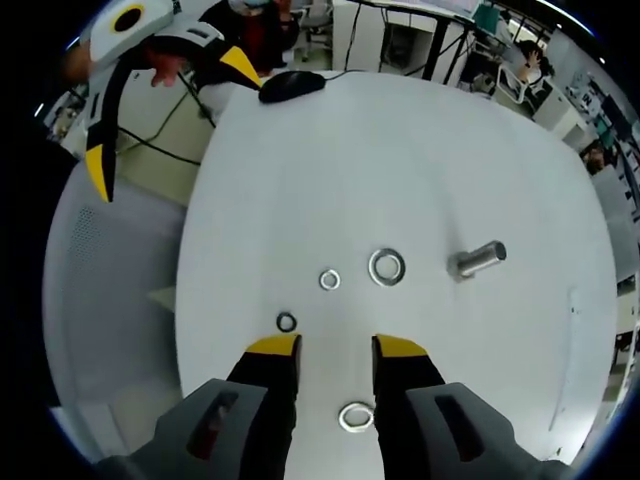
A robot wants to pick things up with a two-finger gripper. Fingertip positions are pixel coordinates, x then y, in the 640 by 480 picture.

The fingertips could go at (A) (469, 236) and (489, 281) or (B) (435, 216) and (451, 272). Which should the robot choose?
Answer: A

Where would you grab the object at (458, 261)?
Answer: [[472, 290], [481, 232]]

